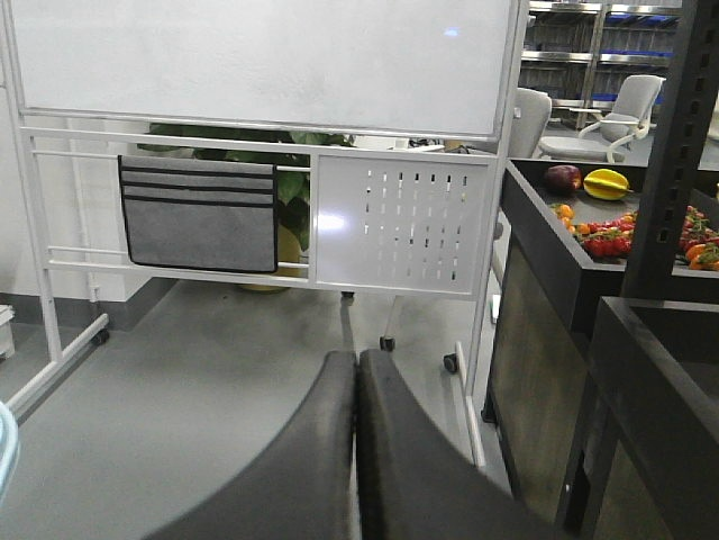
<question>What depth does the camera see the whiteboard stand seen at (406,225) at (centimetres)? No need to be exact. Number only.</question>
<answer>142</answer>
<question>What is the distance between the camera and the fruit counter seen at (583,270) (centimetres)? No need to be exact. Number only.</question>
<answer>79</answer>
<question>Can you tell me which is farther away, the point at (338,514) or the point at (281,145)?</question>
<answer>point at (281,145)</answer>
